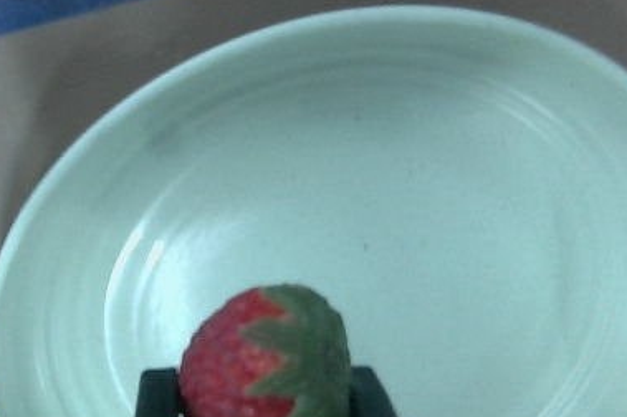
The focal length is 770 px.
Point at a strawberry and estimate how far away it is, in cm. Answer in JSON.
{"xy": [263, 379], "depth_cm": 12.9}
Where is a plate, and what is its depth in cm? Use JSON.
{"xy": [498, 206], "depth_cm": 20.9}
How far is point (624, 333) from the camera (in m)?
0.22
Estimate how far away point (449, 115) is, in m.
0.19
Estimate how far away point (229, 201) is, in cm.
20.2
